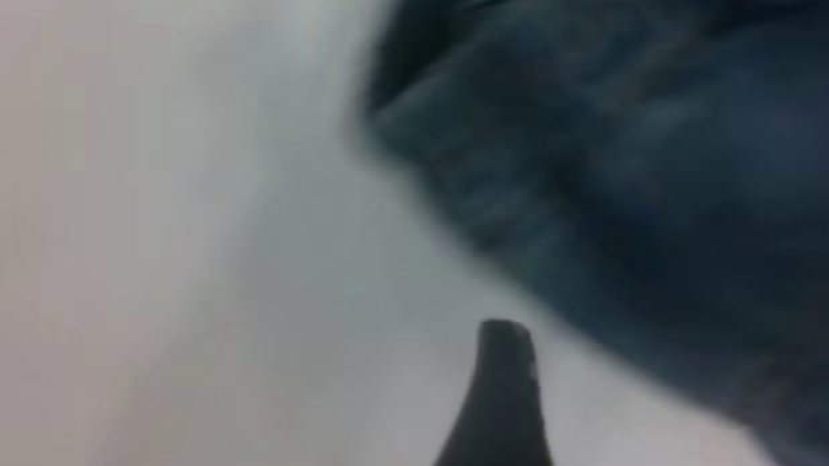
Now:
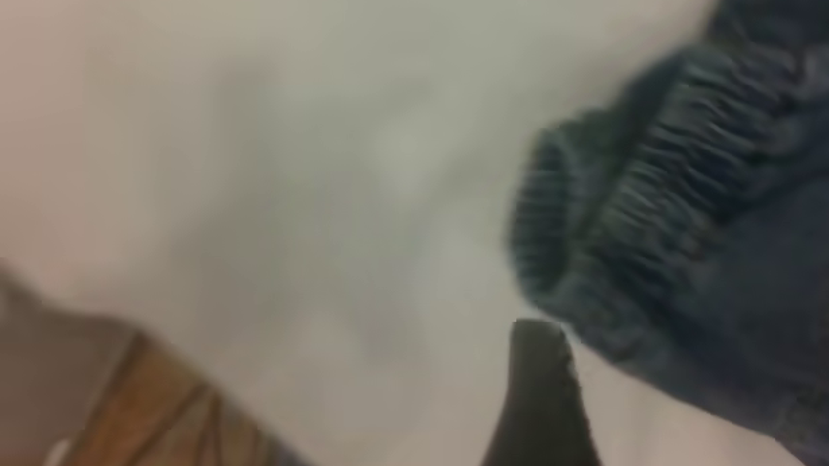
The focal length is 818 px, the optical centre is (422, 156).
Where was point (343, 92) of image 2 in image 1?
[226, 264]
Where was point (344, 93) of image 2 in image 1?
[228, 265]
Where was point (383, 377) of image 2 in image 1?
out of view
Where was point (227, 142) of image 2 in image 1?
[121, 358]
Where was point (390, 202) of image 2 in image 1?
[319, 397]
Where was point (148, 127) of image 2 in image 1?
[40, 358]
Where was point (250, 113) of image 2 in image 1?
[135, 317]
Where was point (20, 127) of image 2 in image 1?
out of view
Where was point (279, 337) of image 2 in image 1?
out of view
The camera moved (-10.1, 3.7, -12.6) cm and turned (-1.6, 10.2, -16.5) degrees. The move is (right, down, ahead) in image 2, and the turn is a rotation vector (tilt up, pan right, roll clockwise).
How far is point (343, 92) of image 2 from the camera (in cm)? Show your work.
In image 1: (226, 264)
Lens distortion: small
With the camera's turn undone = (226, 264) rotated by (1.6, -10.2, 16.5) degrees = (45, 162)
Parallax in x = 45 − 343 = -298 px
Pixels from centre = 45 − 422 = -377 px
Depth = (focal length × move right − pixels from centre × move ahead) / parallax = (818 × (-10.1) − (-377) × (-12.6)) / (-298) = (-8261.8 − 4750.2) / (-298) = -13012 / (-298) = 43.7 cm
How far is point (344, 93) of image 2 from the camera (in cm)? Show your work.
In image 1: (228, 265)
Lens distortion: small
With the camera's turn undone = (228, 265) rotated by (1.6, -10.2, 16.5) degrees = (47, 163)
Parallax in x = 47 − 344 = -297 px
Pixels from centre = 47 − 422 = -375 px
Depth = (focal length × move right − pixels from centre × move ahead) / parallax = (818 × (-10.1) − (-375) × (-12.6)) / (-297) = (-8261.8 − 4725) / (-297) = -12986.8 / (-297) = 43.7 cm
